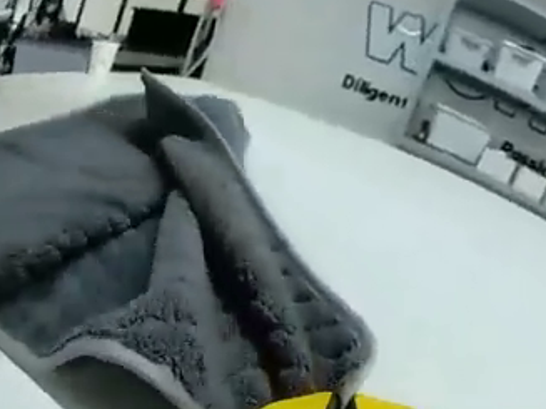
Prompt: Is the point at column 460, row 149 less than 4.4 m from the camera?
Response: yes

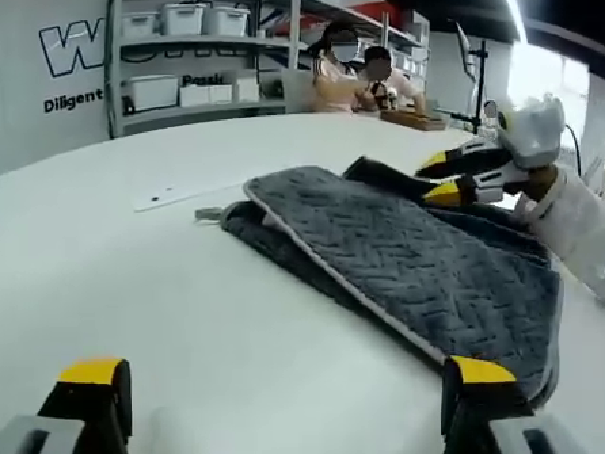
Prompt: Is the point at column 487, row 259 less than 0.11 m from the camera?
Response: no

